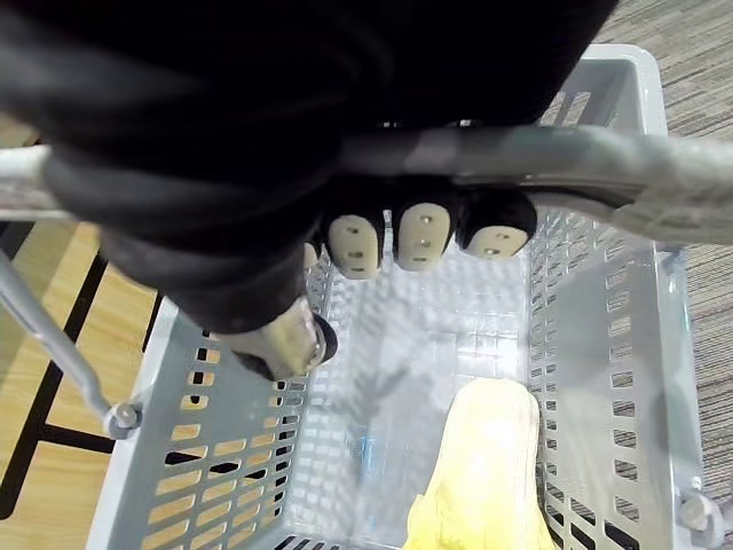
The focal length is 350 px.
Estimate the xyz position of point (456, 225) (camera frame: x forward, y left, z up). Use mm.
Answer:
(85, -24, 15)

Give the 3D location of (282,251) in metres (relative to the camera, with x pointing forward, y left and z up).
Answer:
(0.070, 0.015, 0.007)

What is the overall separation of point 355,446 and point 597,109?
304 millimetres

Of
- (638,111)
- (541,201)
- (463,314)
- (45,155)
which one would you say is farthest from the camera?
(463,314)

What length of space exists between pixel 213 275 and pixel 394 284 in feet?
0.977

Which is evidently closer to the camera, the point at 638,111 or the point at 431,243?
the point at 431,243

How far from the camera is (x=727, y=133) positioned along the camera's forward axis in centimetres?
61.7

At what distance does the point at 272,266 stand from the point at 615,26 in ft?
4.438

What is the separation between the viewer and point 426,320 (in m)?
0.337

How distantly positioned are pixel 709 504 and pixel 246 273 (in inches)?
6.10

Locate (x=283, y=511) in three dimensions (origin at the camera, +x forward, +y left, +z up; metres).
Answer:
(0.306, 0.066, -0.198)

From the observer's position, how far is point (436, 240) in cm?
8.8

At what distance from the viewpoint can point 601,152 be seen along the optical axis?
6.6 centimetres

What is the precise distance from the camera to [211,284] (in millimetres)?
69

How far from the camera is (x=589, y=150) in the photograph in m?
0.067

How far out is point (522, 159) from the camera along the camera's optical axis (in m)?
0.069

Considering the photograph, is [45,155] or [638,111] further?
[638,111]

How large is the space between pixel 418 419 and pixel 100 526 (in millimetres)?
232

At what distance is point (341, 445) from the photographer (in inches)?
12.55

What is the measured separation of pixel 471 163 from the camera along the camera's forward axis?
0.233 feet

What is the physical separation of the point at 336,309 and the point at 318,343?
9.56 inches

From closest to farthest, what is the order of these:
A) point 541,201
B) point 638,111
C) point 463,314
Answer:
point 541,201
point 638,111
point 463,314
